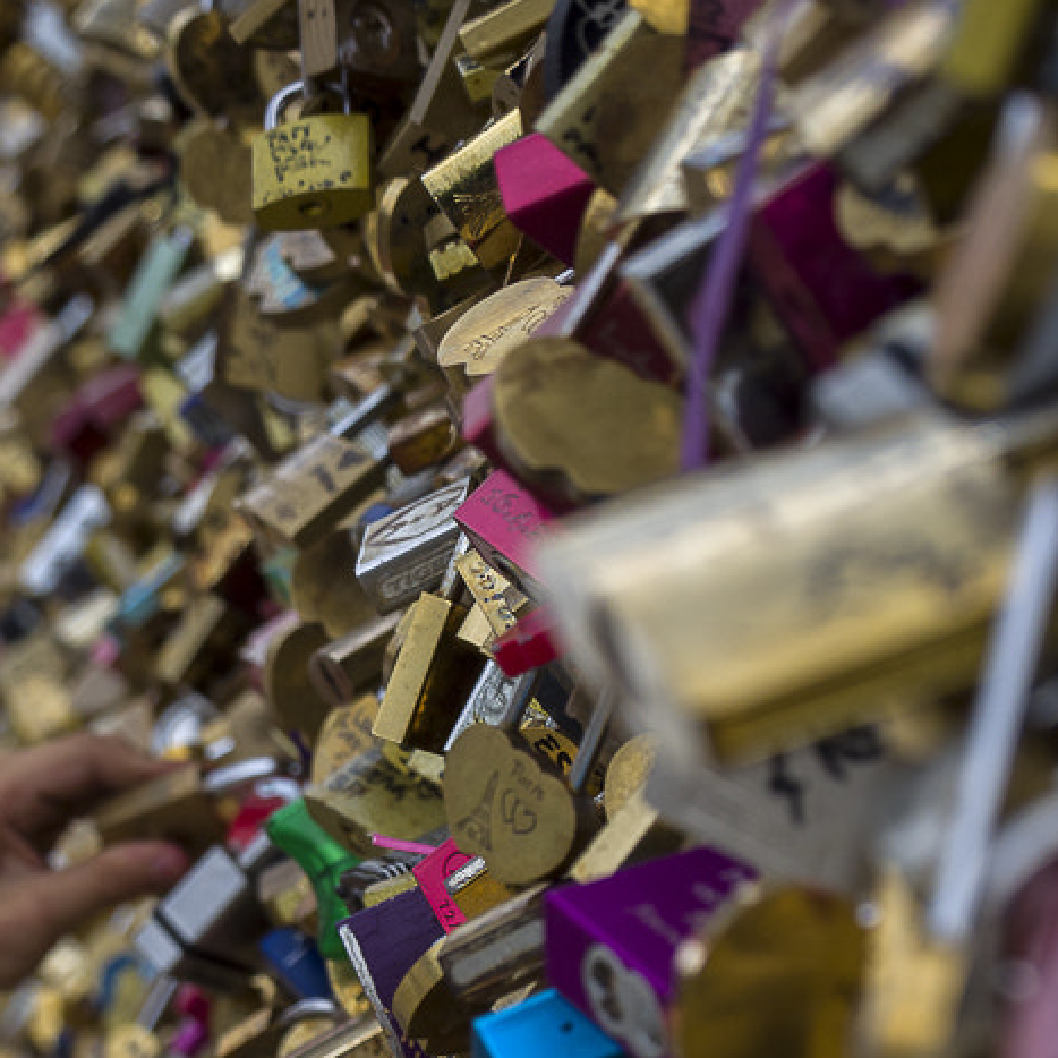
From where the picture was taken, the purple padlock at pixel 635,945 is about 62.4 cm away.
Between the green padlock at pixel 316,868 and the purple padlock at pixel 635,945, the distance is 25.9 cm.
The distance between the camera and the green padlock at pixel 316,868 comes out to 87.4 cm.
